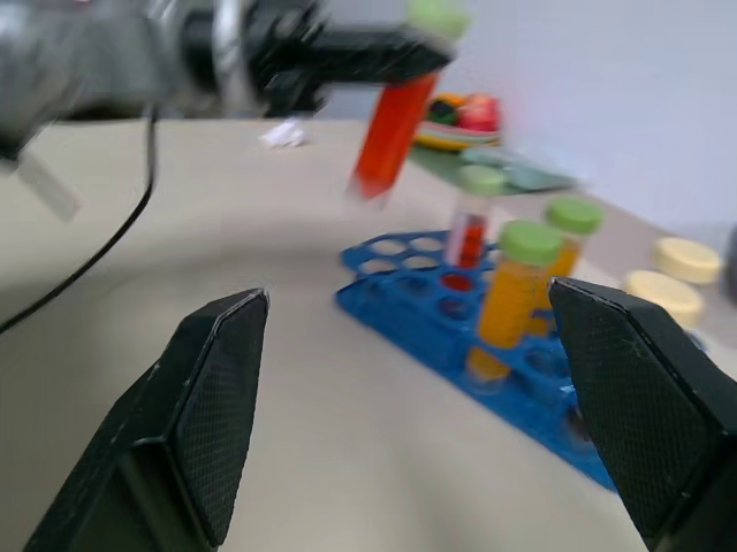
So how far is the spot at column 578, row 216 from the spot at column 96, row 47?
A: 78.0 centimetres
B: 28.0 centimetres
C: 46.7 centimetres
B
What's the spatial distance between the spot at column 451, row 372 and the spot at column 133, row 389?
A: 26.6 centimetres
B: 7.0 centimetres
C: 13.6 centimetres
A
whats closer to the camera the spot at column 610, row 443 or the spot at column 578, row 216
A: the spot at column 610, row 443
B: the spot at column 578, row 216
A
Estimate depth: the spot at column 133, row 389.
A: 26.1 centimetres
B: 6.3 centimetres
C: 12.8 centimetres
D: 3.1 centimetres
B
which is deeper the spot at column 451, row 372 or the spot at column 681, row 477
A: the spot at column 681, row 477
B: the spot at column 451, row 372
B
